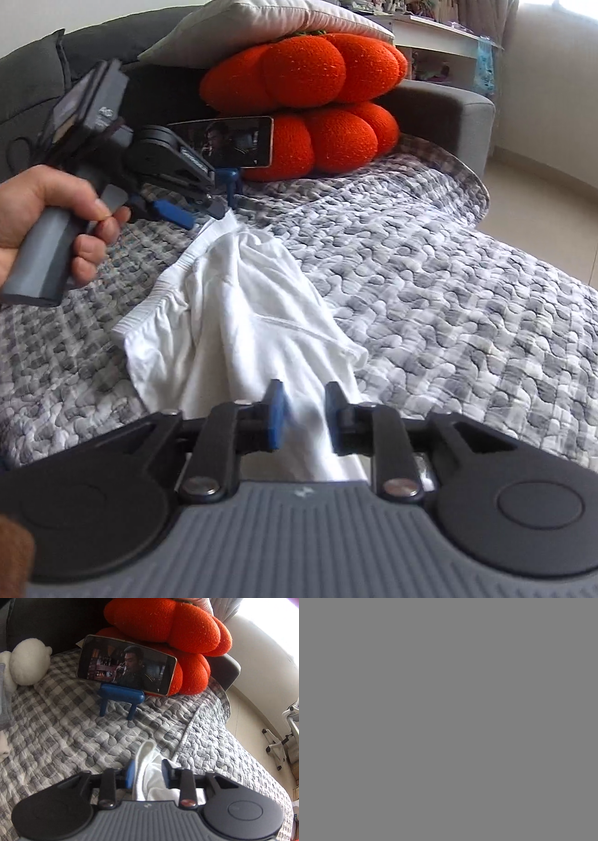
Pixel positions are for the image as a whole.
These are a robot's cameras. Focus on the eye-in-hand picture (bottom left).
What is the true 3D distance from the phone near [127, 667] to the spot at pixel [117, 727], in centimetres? Approx. 10.3 centimeters
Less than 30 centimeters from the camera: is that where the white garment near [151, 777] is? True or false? True
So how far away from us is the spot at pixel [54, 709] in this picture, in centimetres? Approx. 22.2 centimeters
